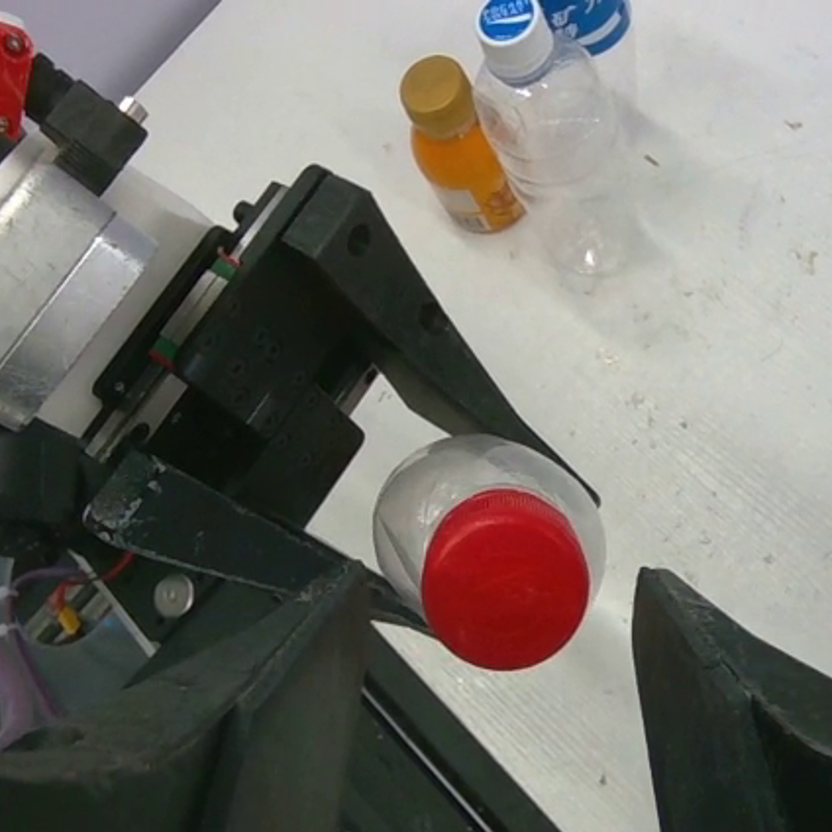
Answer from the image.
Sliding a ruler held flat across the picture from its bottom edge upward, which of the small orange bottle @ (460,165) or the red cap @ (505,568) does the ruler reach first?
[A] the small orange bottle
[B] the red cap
B
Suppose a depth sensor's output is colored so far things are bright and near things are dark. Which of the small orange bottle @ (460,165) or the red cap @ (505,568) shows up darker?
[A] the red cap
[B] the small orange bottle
A
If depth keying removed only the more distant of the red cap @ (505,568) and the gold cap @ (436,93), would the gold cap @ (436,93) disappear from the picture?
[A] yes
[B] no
A
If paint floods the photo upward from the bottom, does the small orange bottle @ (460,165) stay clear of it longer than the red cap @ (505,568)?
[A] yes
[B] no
A
